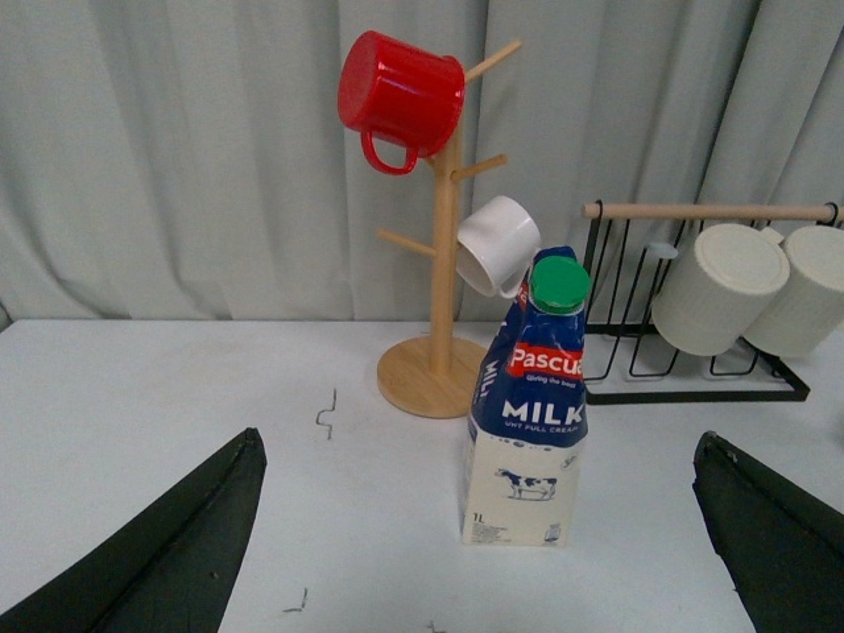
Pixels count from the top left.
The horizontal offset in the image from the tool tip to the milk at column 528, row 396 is 50 mm to the right.
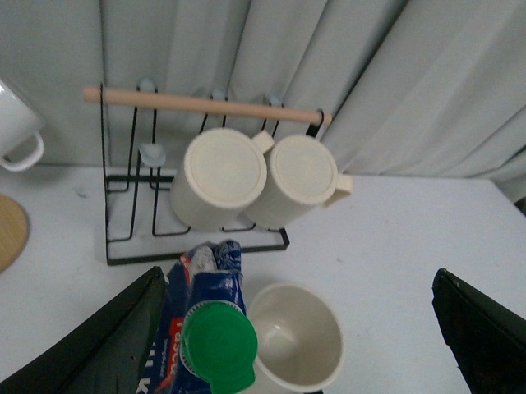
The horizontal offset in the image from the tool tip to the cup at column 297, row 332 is 29 mm to the right.
